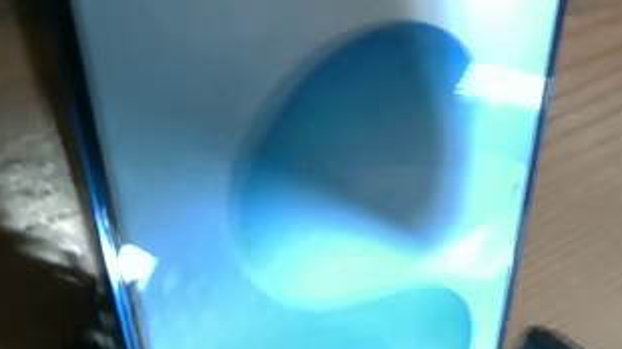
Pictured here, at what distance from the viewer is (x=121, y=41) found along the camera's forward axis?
0.066 m

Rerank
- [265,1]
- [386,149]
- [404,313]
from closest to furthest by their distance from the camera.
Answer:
[265,1], [386,149], [404,313]

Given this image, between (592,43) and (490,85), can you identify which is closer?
(490,85)

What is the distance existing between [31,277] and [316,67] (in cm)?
4.5

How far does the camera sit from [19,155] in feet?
0.247

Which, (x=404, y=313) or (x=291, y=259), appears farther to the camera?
(x=404, y=313)

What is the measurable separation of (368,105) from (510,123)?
0.098ft

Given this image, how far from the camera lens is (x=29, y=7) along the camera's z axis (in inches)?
2.67

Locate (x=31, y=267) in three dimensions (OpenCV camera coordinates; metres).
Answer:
(-0.035, 0.012, 0.083)

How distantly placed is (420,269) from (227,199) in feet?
0.137

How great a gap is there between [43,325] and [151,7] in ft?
0.156

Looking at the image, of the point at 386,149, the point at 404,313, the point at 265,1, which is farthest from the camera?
the point at 404,313

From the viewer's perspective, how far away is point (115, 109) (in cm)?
6.9

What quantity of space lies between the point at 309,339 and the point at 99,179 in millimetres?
46

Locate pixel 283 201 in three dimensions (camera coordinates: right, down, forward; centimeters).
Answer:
(-0.4, 0.3, 8.6)

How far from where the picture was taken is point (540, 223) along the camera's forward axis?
140 millimetres

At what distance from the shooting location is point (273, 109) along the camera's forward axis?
3.08 inches

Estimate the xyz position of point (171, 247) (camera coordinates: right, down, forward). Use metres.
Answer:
(-0.017, 0.009, 0.081)

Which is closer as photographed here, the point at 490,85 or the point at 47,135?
the point at 47,135

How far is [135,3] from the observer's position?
0.212 feet

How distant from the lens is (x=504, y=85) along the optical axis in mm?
98

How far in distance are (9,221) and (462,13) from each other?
63mm

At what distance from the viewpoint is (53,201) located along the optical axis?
80mm
